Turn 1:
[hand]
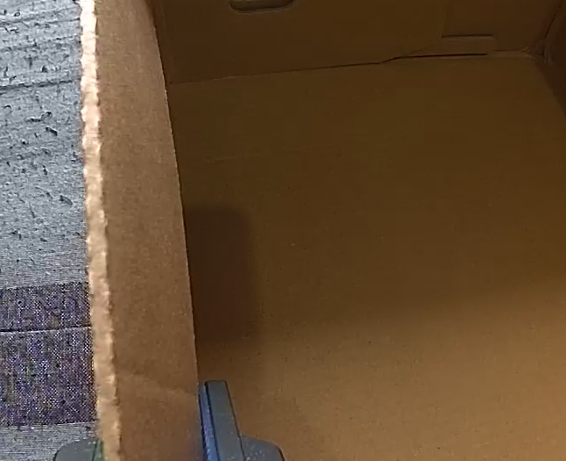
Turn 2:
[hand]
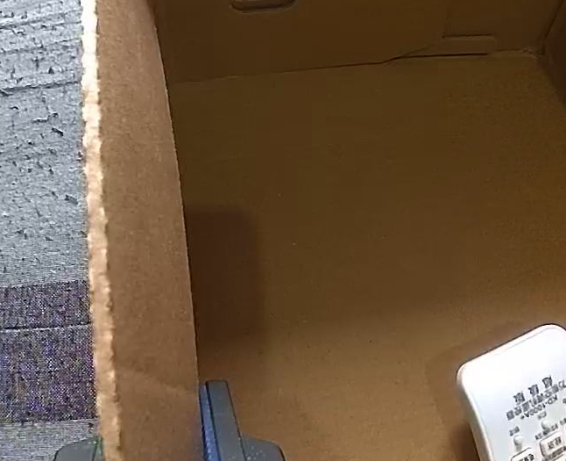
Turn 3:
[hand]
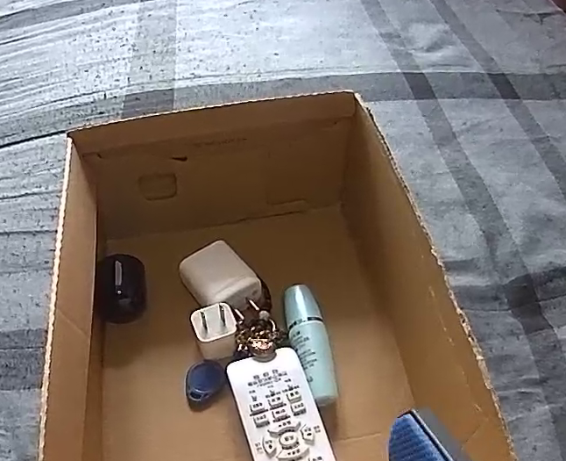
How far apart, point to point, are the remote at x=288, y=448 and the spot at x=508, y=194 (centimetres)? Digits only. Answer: 32
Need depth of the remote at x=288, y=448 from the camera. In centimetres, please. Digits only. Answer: 31
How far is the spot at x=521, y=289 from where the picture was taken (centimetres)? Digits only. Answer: 41
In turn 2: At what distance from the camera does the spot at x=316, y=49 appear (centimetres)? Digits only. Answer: 23
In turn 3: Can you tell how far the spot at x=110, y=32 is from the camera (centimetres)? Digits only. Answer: 68
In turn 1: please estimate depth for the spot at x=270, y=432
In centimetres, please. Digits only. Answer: 17
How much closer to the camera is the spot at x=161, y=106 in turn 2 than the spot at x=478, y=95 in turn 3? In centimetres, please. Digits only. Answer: 45
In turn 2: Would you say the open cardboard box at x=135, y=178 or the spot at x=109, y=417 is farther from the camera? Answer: open cardboard box at x=135, y=178
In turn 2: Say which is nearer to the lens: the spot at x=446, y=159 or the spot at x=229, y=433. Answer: spot at x=229, y=433
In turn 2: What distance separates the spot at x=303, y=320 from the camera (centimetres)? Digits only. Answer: 19
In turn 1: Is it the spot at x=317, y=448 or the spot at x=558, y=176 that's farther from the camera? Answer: spot at x=558, y=176
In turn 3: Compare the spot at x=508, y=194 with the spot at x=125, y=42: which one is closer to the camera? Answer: spot at x=508, y=194
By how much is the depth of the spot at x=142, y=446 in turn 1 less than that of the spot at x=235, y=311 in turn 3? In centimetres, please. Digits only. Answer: 30
